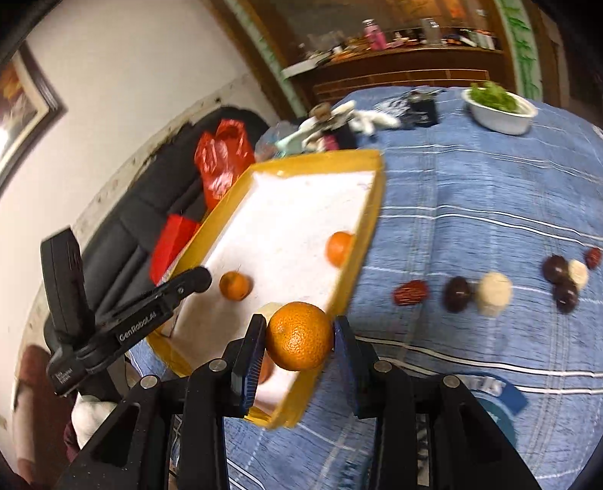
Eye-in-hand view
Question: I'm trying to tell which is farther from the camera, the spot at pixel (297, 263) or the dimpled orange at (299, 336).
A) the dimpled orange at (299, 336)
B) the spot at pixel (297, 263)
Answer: B

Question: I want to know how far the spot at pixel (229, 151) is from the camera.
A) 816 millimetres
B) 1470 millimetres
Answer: A

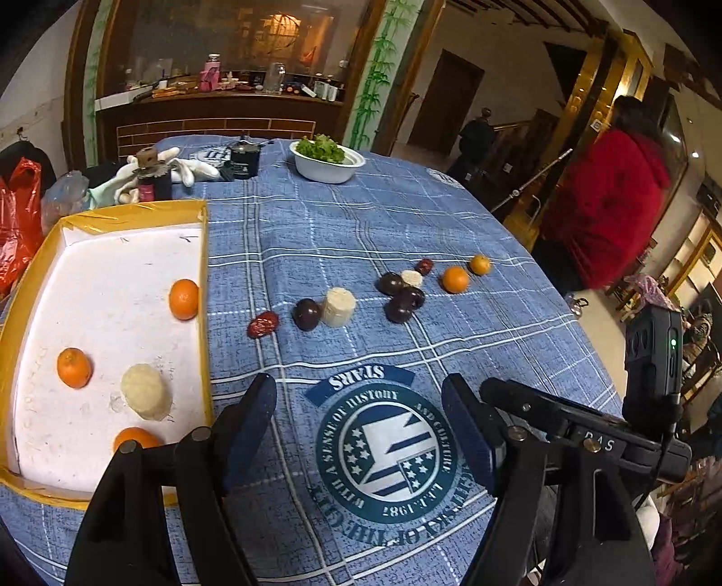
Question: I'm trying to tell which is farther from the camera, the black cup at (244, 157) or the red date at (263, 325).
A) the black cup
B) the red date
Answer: A

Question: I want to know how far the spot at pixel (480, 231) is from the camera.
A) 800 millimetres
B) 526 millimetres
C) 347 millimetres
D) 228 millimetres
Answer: B

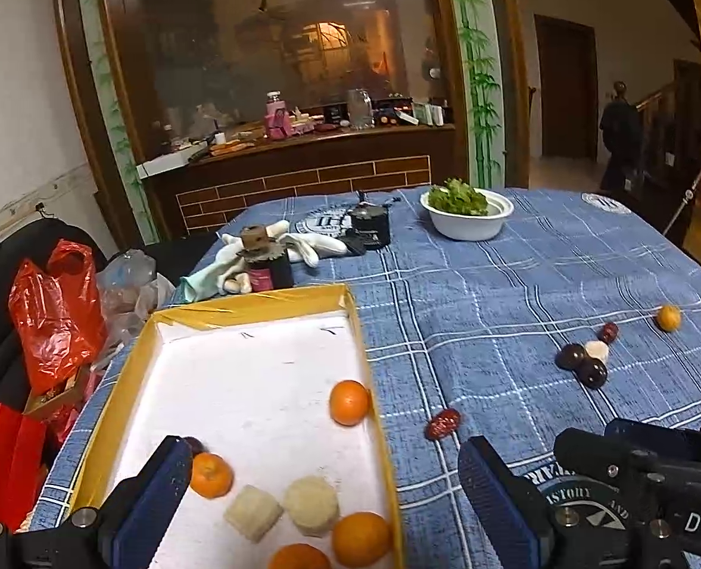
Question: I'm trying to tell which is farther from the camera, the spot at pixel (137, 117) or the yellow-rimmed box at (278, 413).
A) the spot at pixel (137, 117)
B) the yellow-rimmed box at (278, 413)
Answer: A

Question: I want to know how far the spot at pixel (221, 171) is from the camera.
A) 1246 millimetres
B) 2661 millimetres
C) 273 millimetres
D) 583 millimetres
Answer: A

